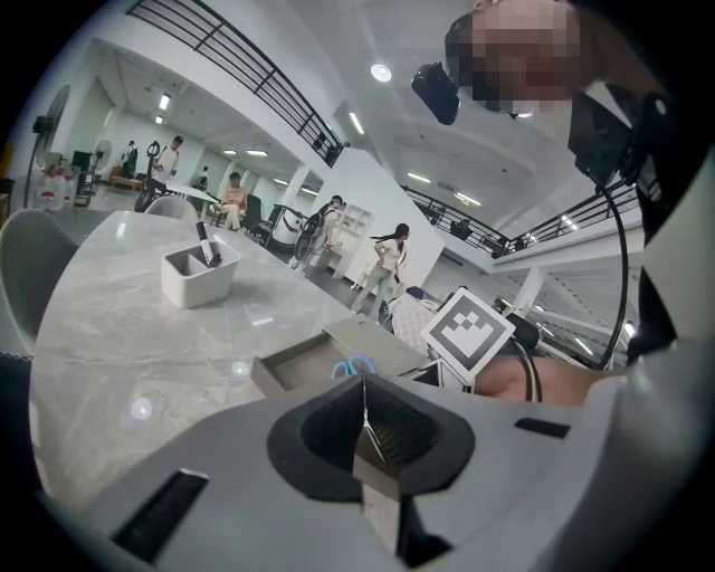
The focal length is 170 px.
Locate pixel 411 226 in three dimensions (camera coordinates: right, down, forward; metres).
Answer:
(1.178, -1.425, 3.635)

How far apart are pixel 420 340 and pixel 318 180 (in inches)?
196.89

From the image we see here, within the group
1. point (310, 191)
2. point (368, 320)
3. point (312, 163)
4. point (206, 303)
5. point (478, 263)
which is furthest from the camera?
point (310, 191)

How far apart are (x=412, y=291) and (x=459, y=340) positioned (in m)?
3.593

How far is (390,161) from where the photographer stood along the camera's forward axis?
5.792 meters

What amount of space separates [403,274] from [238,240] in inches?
138.69

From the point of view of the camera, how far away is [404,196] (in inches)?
141.25

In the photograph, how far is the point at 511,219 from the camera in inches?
176.45

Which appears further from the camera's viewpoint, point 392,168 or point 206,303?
point 392,168

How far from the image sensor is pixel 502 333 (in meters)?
0.114

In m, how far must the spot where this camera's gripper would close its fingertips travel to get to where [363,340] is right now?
0.216

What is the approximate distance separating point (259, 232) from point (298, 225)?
99.5 cm

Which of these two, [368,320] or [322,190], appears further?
[322,190]

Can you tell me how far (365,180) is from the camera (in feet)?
12.374

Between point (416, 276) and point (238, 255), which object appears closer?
point (238, 255)

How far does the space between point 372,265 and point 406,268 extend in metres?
0.785

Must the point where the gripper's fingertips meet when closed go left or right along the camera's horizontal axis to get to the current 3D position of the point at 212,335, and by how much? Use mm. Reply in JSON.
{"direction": "left", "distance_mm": 224}

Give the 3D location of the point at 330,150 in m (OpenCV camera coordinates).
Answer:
(-0.857, -3.931, 3.949)

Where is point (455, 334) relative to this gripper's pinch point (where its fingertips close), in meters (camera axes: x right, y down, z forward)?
(0.076, -0.012, 0.025)

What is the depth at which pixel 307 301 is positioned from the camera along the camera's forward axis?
0.467 metres

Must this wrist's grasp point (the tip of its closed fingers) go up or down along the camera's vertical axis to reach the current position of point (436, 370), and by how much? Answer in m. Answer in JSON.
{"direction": "down", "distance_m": 0.023}

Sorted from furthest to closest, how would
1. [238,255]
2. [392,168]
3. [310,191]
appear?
1. [392,168]
2. [310,191]
3. [238,255]

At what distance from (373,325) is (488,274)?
5.273 m

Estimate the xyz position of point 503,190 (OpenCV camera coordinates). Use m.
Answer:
(4.613, -3.163, 3.984)

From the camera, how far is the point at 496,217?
5.105 metres

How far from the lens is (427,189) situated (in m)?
6.085

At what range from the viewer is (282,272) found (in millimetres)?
569
